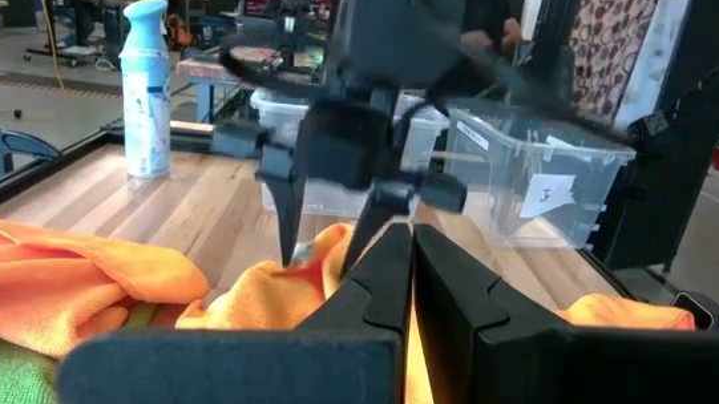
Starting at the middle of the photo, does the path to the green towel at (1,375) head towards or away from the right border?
Away from

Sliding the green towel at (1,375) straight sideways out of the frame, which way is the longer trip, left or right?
Right

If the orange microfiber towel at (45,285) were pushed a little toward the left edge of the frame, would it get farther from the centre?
Yes

